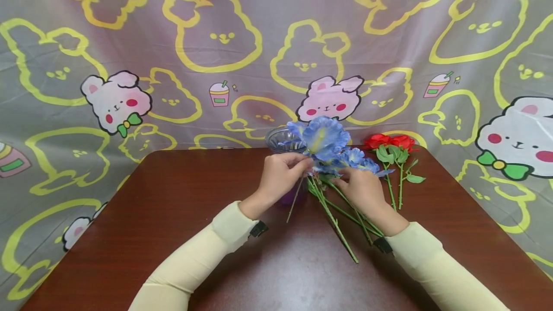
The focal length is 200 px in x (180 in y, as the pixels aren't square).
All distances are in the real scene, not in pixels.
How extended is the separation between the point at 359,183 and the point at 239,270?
12.39 inches

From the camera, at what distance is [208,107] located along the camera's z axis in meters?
0.60

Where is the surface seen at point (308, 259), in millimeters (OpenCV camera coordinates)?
(67, 244, 431)

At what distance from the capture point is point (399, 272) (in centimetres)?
41.3

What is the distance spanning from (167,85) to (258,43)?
0.29 meters

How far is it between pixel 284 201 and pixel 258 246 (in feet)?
0.49

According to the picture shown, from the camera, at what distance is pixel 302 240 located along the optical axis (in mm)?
466

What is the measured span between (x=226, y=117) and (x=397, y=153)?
1.844 ft

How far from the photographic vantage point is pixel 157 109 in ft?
2.09

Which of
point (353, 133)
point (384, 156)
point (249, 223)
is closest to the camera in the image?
point (249, 223)

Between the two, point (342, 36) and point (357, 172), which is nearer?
point (357, 172)

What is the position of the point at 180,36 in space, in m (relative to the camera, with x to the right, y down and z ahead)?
(-0.218, -0.300, 0.461)

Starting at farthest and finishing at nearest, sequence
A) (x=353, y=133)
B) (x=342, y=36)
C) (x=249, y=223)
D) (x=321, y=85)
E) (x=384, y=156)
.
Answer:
(x=353, y=133)
(x=384, y=156)
(x=321, y=85)
(x=342, y=36)
(x=249, y=223)

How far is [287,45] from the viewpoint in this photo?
1.558ft

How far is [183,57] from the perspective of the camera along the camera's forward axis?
487 mm

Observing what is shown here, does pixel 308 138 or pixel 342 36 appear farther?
pixel 342 36

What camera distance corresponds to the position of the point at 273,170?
352mm

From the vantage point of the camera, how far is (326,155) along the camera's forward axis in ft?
1.72

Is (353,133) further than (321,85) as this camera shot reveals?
Yes

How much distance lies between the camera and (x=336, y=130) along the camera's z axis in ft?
1.14

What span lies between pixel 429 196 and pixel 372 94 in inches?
13.69

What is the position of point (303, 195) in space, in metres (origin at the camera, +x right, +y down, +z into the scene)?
(0.075, 0.126, 0.580)

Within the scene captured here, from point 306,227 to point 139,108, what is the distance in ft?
2.06
